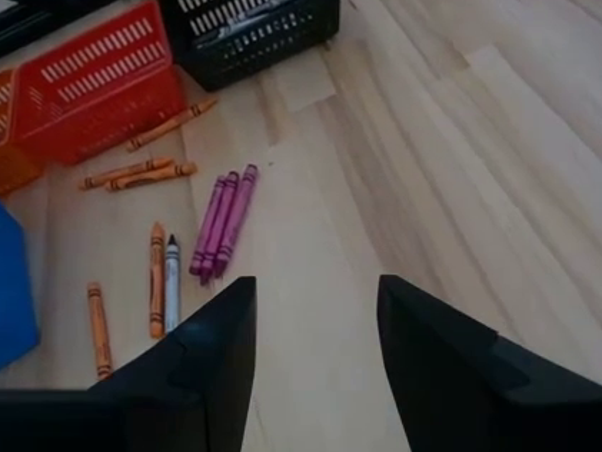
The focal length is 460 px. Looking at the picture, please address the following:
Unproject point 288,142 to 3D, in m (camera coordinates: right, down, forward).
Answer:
(-0.011, -0.065, 0.360)

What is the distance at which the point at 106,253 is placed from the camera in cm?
35.2

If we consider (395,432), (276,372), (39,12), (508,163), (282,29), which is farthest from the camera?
(39,12)

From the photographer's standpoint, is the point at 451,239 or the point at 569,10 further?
the point at 569,10

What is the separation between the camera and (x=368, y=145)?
1.107ft

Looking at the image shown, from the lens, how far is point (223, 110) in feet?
1.307

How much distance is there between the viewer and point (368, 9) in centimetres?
41.5

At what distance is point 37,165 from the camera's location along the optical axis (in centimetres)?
41.1

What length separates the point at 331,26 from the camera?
39.0 centimetres

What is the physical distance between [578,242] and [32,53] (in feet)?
1.989

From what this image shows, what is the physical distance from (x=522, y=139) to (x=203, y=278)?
229mm

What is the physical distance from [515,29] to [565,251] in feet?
0.617

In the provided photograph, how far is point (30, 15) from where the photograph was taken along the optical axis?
1.841 feet

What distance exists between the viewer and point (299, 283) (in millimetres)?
296

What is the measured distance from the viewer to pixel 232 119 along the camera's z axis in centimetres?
39.0

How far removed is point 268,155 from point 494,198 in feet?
0.537

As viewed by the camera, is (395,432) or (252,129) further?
(252,129)

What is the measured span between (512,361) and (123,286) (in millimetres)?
309

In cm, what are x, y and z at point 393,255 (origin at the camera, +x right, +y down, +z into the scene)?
(5.6, 1.8, 29.0)

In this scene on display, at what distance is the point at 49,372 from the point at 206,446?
12.09 inches

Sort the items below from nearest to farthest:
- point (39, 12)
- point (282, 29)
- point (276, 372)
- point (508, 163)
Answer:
point (276, 372), point (508, 163), point (282, 29), point (39, 12)

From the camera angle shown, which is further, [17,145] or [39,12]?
[39,12]

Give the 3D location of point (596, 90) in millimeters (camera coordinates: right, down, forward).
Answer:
(193, -89, 311)
